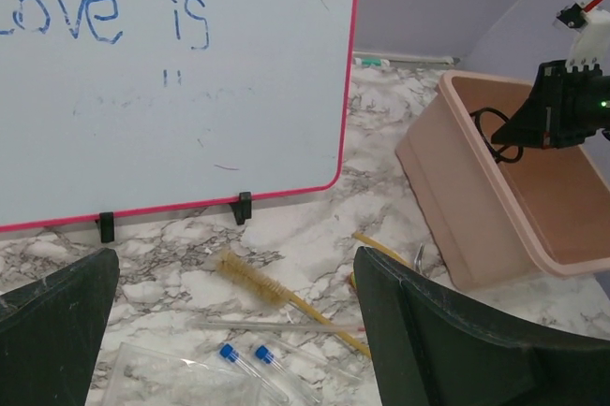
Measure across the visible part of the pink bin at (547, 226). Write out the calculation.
Physical span ~ 23.5 cm
Edge pixels: (426, 218), (583, 150)
Apparent span = sqrt((583 - 426)**2 + (218 - 150)**2) = 171 px
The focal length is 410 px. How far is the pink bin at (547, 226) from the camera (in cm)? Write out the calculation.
Distance = focal length * physical span / apparent span = 410 * 23.5 / 171 = 56.3 cm
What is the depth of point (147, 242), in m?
0.434
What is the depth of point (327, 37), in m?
0.445
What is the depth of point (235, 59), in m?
0.410
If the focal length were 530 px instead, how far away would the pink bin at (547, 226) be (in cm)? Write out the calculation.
Distance = focal length * physical span / apparent span = 530 * 23.5 / 171 = 72.8 cm
